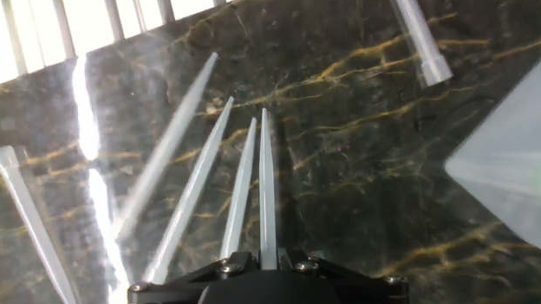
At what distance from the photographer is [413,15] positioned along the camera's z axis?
27.2cm

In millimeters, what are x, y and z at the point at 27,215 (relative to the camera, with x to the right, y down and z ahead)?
(-182, 47, 296)

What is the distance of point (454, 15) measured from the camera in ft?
0.887

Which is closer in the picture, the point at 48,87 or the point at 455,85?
the point at 455,85

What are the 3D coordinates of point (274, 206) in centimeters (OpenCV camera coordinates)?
(0.3, 3.9, 28.2)

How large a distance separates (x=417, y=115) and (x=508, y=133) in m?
0.062

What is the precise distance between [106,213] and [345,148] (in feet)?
0.597

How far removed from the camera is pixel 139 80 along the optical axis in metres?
0.289

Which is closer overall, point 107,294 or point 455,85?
point 455,85

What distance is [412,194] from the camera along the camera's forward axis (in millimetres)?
275

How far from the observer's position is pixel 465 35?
270mm

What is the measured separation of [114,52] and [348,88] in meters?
0.173

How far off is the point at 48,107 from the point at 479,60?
0.312 m

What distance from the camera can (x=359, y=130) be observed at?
277mm

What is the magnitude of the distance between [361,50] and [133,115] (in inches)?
6.75

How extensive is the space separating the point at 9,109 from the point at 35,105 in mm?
22

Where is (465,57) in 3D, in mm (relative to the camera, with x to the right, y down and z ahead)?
(135, -65, 270)

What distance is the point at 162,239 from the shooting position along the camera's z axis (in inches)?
11.40

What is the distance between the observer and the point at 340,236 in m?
0.280

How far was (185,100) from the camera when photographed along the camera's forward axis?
28.6cm
